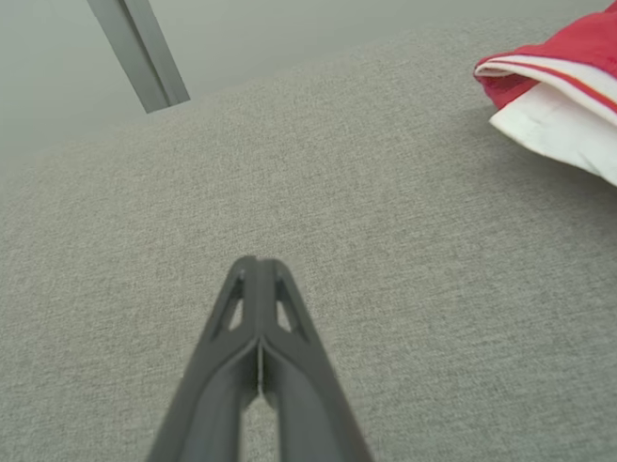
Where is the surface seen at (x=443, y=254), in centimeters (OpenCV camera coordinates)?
(5.5, 0.9, 20.4)

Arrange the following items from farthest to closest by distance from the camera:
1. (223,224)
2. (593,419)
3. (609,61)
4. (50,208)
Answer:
1. (50,208)
2. (223,224)
3. (609,61)
4. (593,419)

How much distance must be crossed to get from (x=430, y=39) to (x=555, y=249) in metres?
0.234

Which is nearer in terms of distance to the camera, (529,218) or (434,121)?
(529,218)

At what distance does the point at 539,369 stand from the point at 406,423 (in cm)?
4.7

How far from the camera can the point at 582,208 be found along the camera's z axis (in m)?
0.208

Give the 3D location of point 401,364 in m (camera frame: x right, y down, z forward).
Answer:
(0.033, 0.048, 0.174)

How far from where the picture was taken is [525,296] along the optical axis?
0.184 m

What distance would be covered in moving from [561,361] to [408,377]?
0.049 meters

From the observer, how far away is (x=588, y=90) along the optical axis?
192 millimetres

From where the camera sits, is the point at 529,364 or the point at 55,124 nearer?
the point at 529,364

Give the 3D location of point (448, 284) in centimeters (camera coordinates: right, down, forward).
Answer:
(5.4, 2.1, 19.4)

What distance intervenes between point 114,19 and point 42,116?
0.652 feet

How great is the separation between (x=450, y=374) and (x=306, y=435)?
11.6cm

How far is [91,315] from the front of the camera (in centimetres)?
22.0

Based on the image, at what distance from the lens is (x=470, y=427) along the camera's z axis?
0.155 m

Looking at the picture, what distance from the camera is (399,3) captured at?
656 millimetres

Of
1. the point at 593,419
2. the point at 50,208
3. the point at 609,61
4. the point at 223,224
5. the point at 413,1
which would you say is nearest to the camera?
the point at 593,419

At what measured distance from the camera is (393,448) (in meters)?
0.155

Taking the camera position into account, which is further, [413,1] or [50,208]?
[413,1]

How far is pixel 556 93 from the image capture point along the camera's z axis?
0.205 meters

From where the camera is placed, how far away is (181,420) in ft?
0.210

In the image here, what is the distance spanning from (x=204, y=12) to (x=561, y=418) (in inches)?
24.97
